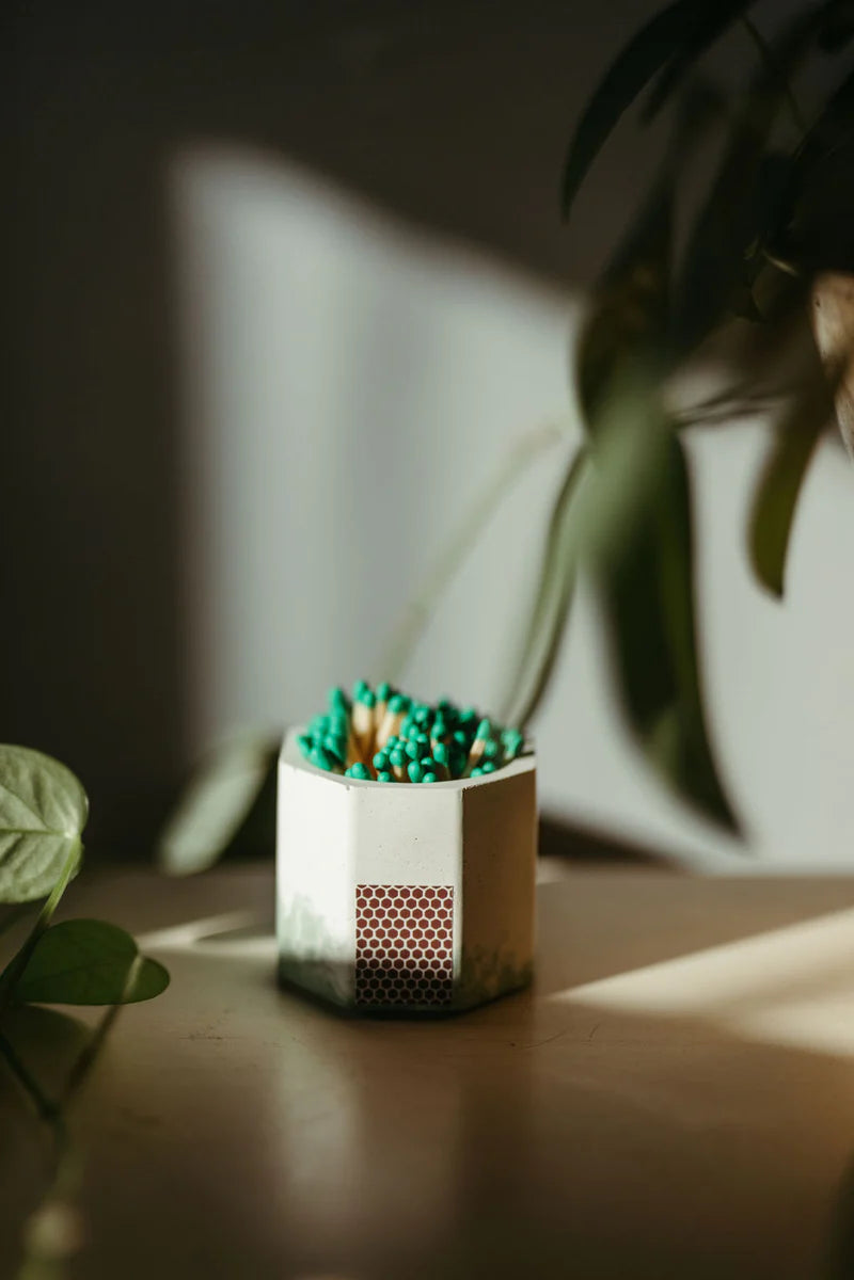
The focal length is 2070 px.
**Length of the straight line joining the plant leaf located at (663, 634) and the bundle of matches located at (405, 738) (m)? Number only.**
0.131

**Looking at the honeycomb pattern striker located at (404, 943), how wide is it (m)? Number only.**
0.026

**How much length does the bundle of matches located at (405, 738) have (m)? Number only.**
0.061

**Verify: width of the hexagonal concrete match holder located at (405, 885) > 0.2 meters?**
no

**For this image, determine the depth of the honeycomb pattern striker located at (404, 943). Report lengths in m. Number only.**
0.551

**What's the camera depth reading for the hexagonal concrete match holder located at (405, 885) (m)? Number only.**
0.548

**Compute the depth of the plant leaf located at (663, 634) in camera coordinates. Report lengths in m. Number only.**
0.660

